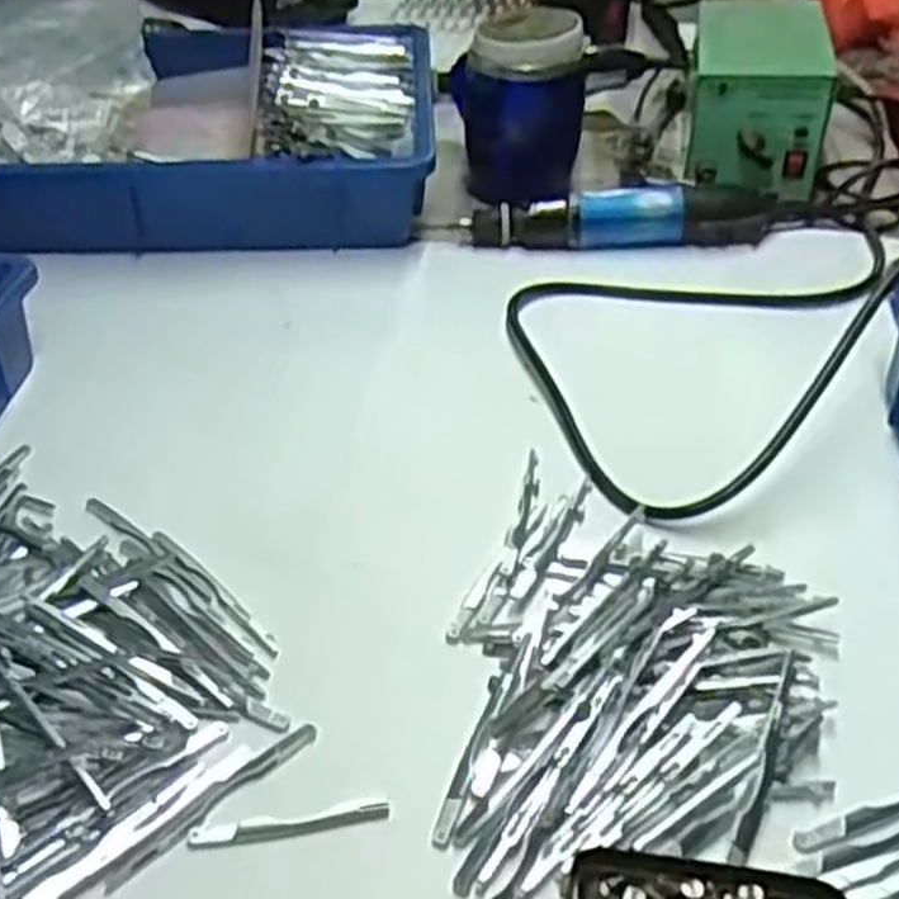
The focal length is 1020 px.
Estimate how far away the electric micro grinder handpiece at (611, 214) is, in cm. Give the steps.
Edge pixels: (413, 227), (807, 211)
True size ≈ 27.6 cm
Size in the image = sqrt((807 - 413)^2 + (227 - 211)^2) = 394 px
Distance from the camera = focal length * true size / size in the image = 1020 * 27.6 / 394 = 71.5 cm
